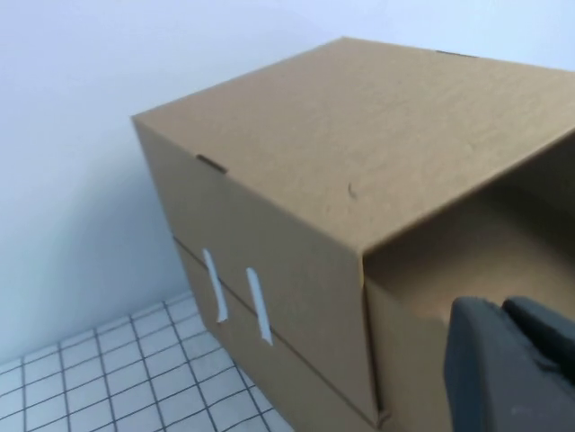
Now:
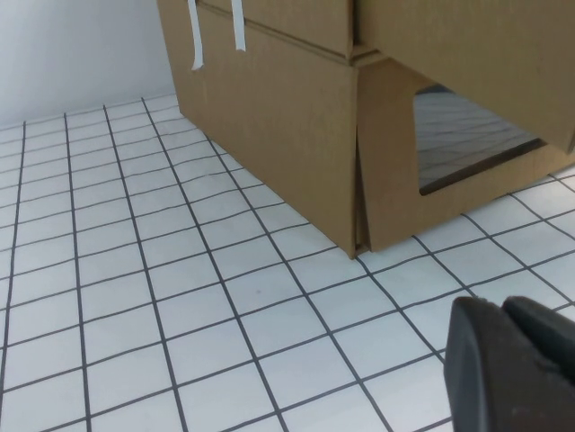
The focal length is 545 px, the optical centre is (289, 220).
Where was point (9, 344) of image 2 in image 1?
out of view
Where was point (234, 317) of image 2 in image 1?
out of view
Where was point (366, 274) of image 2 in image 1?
out of view
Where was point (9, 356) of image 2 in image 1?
out of view
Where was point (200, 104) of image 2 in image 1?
[225, 339]
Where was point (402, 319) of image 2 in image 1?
out of view
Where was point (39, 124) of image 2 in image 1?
[71, 343]
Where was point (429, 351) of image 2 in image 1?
out of view
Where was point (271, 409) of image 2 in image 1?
out of view
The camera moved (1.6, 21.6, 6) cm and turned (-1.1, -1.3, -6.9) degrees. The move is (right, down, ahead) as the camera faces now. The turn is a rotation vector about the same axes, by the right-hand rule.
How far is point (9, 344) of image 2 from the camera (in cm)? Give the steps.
Match in image 1: out of view, so can't triangulate
Depth ~ 32.3 cm
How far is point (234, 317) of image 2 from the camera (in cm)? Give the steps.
Match in image 1: out of view, so can't triangulate
Depth ~ 31.7 cm
